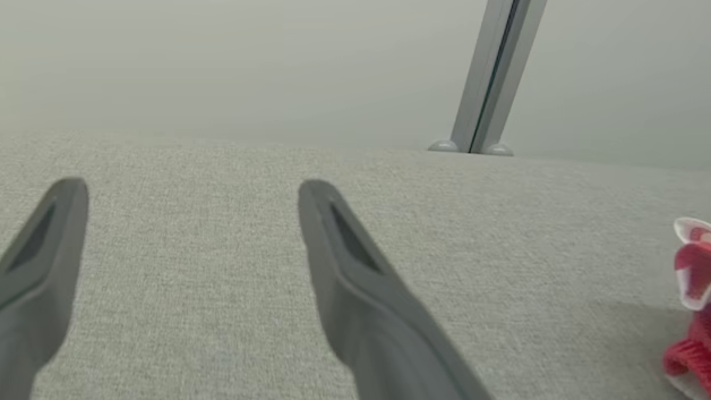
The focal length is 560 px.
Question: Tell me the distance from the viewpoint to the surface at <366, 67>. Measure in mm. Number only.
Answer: 726

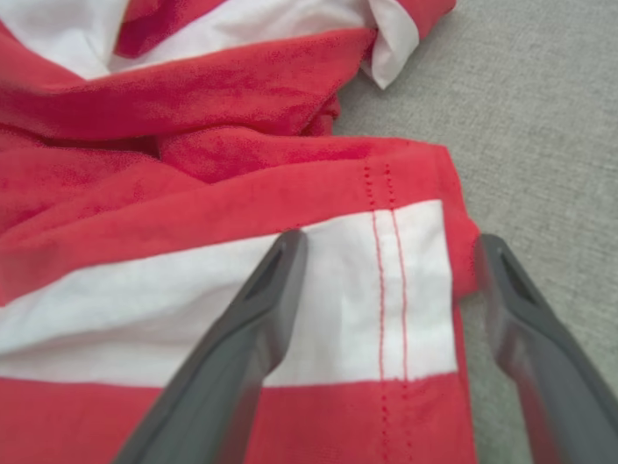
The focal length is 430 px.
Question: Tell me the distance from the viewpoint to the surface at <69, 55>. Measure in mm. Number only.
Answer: 113

